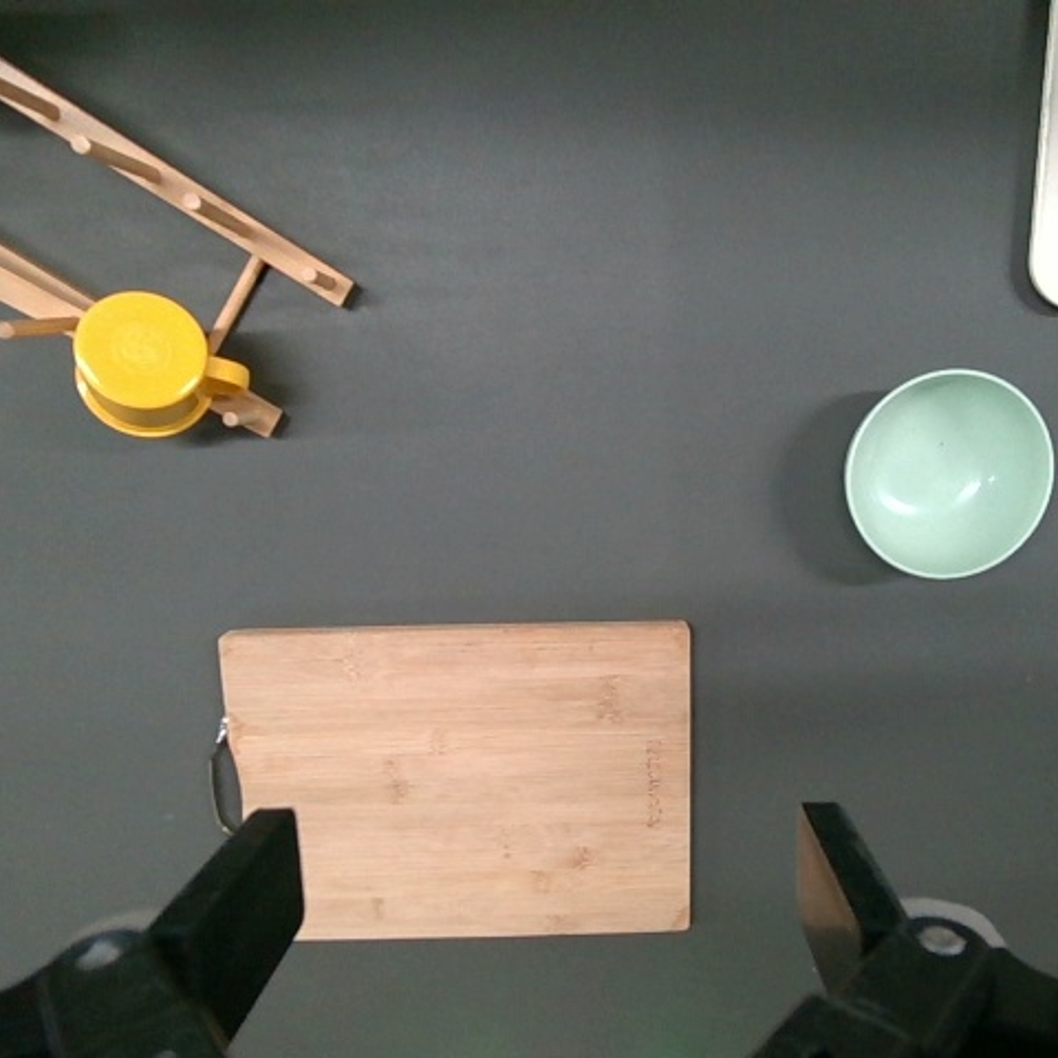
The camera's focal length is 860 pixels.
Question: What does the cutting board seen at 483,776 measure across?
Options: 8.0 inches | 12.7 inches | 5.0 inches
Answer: 12.7 inches

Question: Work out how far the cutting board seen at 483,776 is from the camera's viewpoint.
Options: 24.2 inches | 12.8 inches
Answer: 24.2 inches

